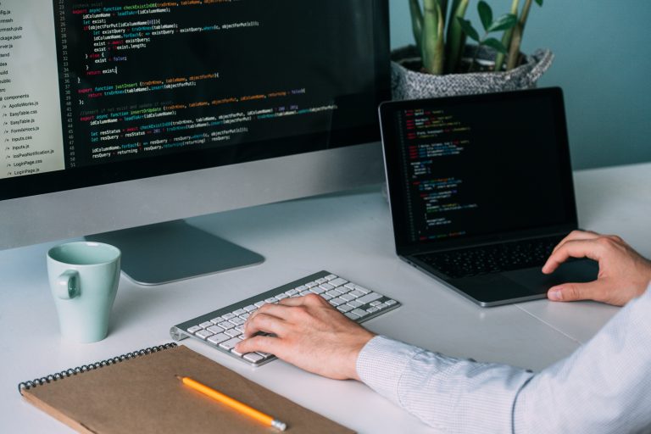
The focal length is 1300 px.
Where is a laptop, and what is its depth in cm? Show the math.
Location: (483, 191)
Endpoints: (437, 99), (536, 297)
Size in the image = √((536 - 437)² + (297 - 99)²) = 221 px
True size ≈ 27.3 cm
Distance from the camera = focal length · true size / size in the image = 1300 · 27.3 / 221 = 160.6 cm
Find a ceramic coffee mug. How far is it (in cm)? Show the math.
Location: (84, 287)
Endpoints: (83, 242), (84, 342)
Size in the image = √((84 - 83)² + (342 - 242)²) = 100 px
True size ≈ 10.3 cm
Distance from the camera = focal length · true size / size in the image = 1300 · 10.3 / 100 = 133.9 cm
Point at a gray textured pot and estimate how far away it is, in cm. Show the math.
Location: (464, 81)
Endpoints: (391, 80), (550, 64)
Size in the image = √((550 - 391)² + (80 - 64)²) = 160 px
True size ≈ 20.7 cm
Distance from the camera = focal length · true size / size in the image = 1300 · 20.7 / 160 = 168.2 cm
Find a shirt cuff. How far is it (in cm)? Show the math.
Location: (384, 364)
Endpoints: (378, 392), (391, 339)
Size in the image = √((391 - 378)² + (392 - 339)²) = 55 px
True size ≈ 5.3 cm
Distance from the camera = focal length · true size / size in the image = 1300 · 5.3 / 55 = 125.3 cm
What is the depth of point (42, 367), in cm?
130.1
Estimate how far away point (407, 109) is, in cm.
158.4
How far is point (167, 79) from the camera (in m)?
1.48
